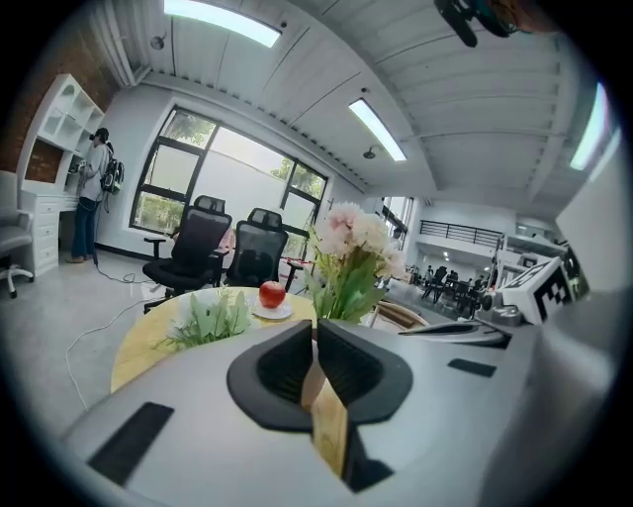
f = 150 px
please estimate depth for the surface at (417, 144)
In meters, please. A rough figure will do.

About 1.7 meters

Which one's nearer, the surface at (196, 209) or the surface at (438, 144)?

The surface at (196, 209)

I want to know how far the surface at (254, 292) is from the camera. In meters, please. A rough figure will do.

About 0.5 meters

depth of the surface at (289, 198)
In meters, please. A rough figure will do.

About 3.1 meters

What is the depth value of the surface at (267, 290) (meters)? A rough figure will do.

About 0.4 meters

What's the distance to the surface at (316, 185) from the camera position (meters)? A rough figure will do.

About 3.5 meters

